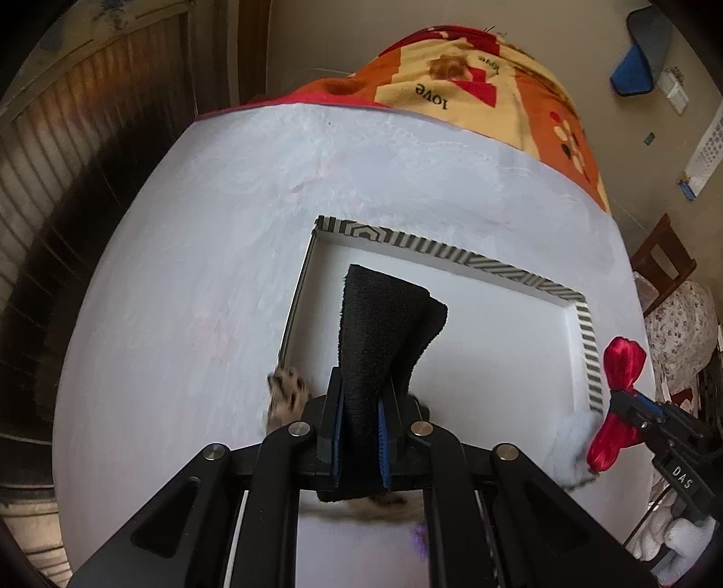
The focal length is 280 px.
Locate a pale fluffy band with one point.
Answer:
[569,438]

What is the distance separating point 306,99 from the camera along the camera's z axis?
0.272 m

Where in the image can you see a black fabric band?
(384, 334)

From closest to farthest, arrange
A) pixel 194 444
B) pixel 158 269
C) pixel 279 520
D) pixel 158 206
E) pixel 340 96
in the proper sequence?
pixel 279 520
pixel 194 444
pixel 158 269
pixel 158 206
pixel 340 96

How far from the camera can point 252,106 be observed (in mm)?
273

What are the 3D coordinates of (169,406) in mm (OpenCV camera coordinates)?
(-148, 80, 166)

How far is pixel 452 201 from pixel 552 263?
0.172 meters

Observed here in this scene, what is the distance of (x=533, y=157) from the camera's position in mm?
309

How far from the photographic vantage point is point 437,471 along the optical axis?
61 millimetres

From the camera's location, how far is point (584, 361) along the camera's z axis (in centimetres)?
24.6

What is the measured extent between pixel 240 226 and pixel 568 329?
0.396m

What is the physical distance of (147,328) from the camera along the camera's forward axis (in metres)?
0.184

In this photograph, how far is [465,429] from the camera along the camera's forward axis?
20.6 cm

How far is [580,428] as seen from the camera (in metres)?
0.185

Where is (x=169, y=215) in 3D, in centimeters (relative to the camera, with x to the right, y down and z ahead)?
(-20.2, -9.2, 23.0)

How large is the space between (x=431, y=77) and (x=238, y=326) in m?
0.414

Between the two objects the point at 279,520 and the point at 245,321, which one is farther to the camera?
the point at 245,321

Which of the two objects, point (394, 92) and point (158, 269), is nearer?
point (158, 269)

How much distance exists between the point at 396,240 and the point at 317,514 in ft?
0.755
